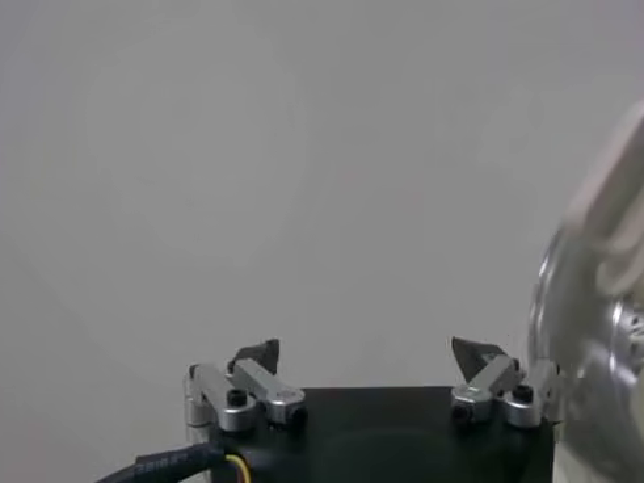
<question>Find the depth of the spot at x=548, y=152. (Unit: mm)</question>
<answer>~540mm</answer>
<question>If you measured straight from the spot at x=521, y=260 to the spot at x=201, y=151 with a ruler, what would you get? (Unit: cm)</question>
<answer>~44.9cm</answer>
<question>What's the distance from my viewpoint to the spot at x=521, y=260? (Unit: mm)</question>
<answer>~568mm</answer>
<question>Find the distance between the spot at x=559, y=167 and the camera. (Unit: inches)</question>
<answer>~21.3in</answer>
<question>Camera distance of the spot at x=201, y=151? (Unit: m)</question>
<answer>~0.568m</answer>
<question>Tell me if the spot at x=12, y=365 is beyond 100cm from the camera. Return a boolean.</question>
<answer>False</answer>
